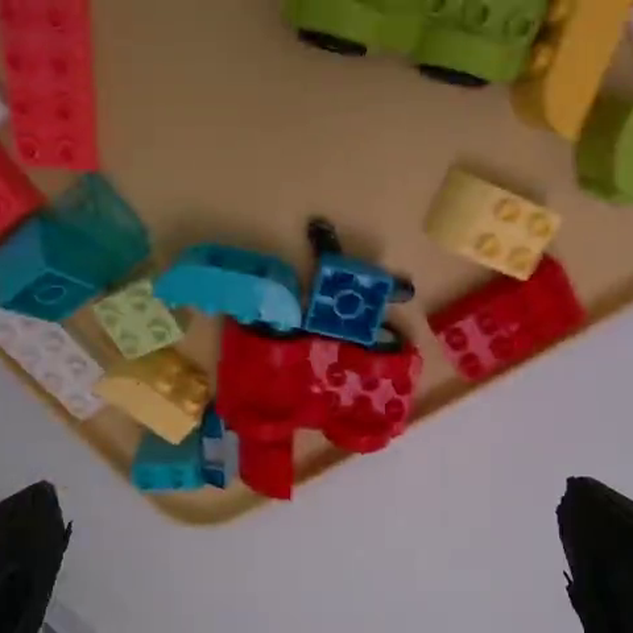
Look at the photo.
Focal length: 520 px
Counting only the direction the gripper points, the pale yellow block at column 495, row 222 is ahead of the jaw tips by 146 millimeters.
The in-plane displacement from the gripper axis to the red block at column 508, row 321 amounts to 89 millimeters right and 31 millimeters down.
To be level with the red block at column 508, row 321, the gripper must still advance 141 millimeters.
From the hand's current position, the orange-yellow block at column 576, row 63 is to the right.
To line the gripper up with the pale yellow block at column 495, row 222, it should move 78 millimeters right and 14 millimeters up.
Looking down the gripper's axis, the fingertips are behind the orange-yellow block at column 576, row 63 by 135 millimeters.
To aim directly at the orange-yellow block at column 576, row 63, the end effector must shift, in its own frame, up.
